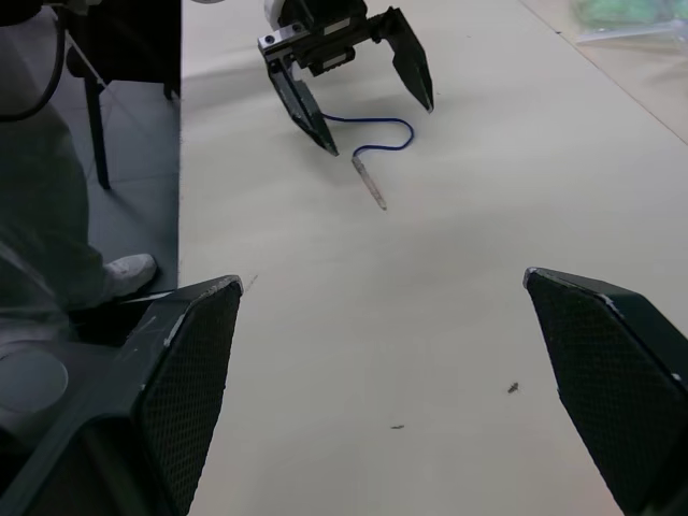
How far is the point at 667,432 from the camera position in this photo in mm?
60

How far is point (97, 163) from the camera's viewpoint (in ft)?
3.751

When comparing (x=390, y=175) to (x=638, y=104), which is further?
(x=638, y=104)

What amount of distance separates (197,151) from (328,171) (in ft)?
0.373

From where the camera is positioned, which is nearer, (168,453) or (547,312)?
(168,453)

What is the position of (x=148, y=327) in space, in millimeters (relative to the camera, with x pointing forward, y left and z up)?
(68, 32, -12)

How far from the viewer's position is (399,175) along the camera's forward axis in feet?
1.047

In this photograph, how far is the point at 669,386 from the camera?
0.059 m

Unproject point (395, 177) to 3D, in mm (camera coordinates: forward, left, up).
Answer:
(318, -38, 58)

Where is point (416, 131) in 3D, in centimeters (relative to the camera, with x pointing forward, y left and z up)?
(35.3, -6.0, 10.3)

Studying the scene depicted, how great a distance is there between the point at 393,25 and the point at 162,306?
310mm

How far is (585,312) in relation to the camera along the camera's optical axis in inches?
3.08

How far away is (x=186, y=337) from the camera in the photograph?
0.226 ft

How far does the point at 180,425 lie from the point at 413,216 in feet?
0.802

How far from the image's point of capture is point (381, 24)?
12.44 inches

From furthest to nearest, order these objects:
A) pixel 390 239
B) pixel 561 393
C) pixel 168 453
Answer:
pixel 390 239 > pixel 561 393 > pixel 168 453

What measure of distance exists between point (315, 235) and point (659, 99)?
35.2 centimetres

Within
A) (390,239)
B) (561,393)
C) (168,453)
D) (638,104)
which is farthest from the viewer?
(638,104)

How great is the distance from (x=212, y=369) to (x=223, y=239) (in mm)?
214

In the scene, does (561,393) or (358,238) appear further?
(358,238)

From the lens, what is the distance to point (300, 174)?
32.2cm

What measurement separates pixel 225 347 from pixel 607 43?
52.8cm

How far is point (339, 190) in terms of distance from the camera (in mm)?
310
